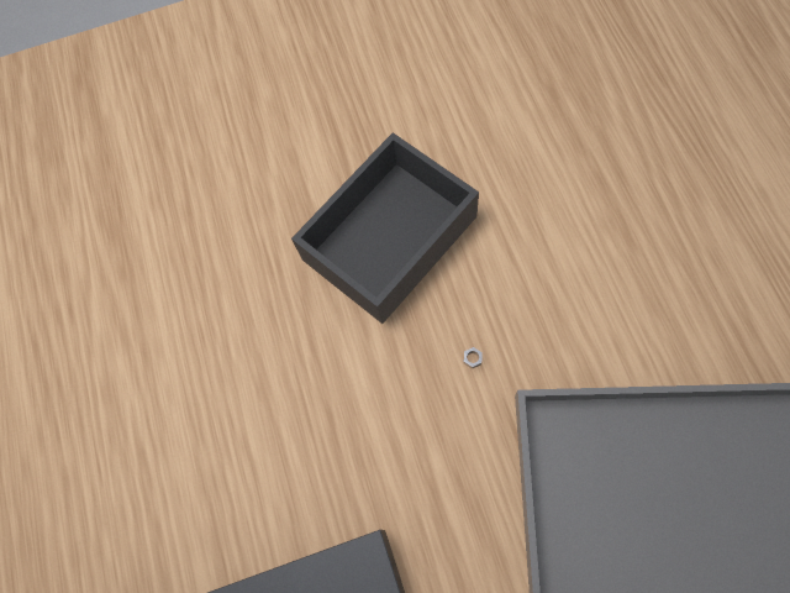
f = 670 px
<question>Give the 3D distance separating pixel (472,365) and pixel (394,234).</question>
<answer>3.6 in</answer>
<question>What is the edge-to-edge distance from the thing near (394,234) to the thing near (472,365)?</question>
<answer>1.8 in</answer>
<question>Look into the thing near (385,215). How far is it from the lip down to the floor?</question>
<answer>1.0 in</answer>
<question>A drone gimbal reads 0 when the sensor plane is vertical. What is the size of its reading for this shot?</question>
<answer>70°</answer>
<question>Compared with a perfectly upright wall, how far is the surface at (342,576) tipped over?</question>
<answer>90°</answer>
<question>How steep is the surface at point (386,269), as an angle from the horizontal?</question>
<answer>0°</answer>
